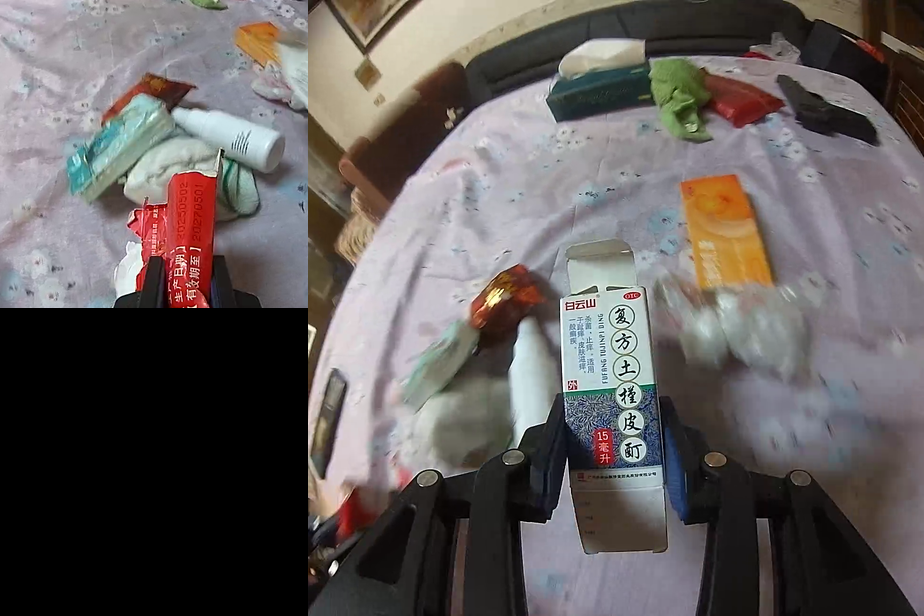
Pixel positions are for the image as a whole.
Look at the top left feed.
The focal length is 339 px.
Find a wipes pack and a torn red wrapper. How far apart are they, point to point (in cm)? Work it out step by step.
Wipes pack: at (118, 148), depth: about 19.8 cm
Torn red wrapper: at (190, 231), depth: about 11.2 cm
Difference across the image: about 5.5 cm
Depth difference = 19.8 - 11.2 = 8.6 cm
Straight-line distance = sqrt(difference across the image^2 + depth difference^2) = sqrt(5.5^2 + 8.6^2) = 10.2 cm
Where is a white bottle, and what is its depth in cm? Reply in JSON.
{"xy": [233, 137], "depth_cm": 23.1}
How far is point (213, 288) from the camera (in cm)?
10.2
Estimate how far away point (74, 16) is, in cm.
39.7
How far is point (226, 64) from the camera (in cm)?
34.3
